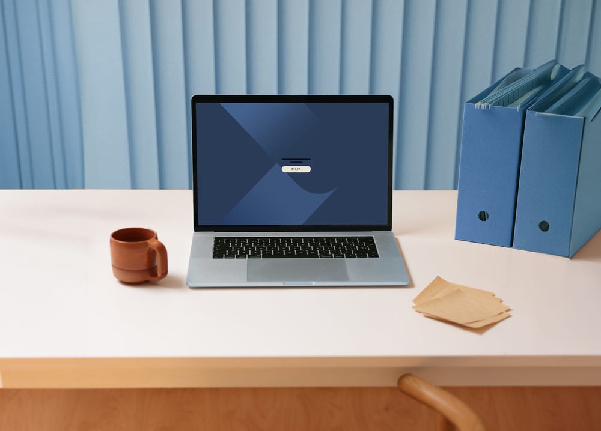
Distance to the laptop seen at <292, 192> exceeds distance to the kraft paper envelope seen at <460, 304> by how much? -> About 0.8 feet.
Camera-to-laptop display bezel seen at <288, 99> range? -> About 5.9 feet.
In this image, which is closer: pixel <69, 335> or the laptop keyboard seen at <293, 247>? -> Pixel <69, 335>.
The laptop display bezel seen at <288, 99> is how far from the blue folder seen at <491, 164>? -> About 1.2 feet.
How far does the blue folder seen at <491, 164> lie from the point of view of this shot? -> About 5.8 feet.
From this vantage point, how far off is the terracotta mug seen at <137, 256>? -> About 5.3 feet.
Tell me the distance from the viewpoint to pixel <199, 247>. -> About 5.7 feet.
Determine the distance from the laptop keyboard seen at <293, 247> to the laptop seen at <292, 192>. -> About 0.4 feet.
